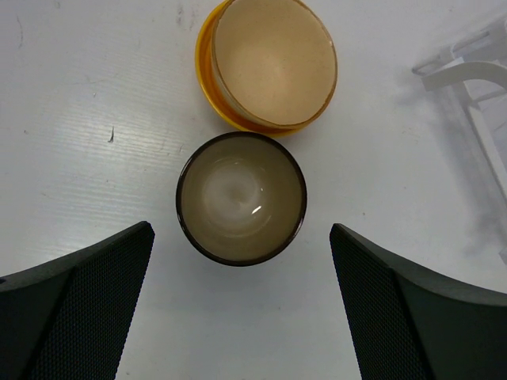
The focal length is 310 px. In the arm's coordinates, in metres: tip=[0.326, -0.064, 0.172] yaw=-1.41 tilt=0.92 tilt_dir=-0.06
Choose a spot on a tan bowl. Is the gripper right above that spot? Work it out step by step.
Tan bowl: pixel (275, 65)
Going straight down, the gripper lands at: (203, 211)
Offset right in the image ≈ 0.067 m
Offset up in the image ≈ 0.142 m
Image right, in the arm's axes = (cos(yaw), sin(yaw)) = (cos(-1.41), sin(-1.41)) = (0.160, -0.987)
Image up, in the arm's axes = (-sin(yaw), cos(yaw)) = (0.987, 0.160)
Move = offset right × image right + offset up × image up = 0.067 × (0.160, -0.987) + 0.142 × (0.987, 0.160) = (0.151, -0.043) m
Target = tip + move = (0.326, -0.064) + (0.151, -0.043) = (0.477, -0.107) m
Distance to move = √(0.151² + (-0.043)²) = 0.157 m
Lined up (within 0.02 m)? 0.157 ≥ 0.02, so no
